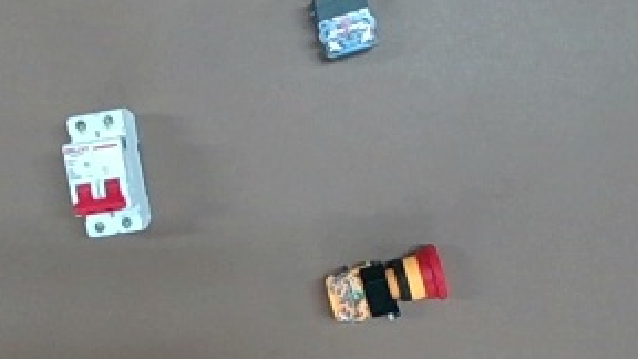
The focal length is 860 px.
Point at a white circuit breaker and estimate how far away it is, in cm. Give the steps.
Position in the image: (103, 151)
Edge pixels: (95, 114), (115, 234)
Apparent size = sqrt((115 - 95)^2 + (234 - 114)^2) = 122 px
Actual size: about 7.6 cm
Distance = focal length * actual size / apparent size = 860 * 7.6 / 122 = 53.6 cm
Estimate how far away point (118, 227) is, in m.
0.54
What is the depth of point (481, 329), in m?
0.59
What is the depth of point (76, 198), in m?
0.52
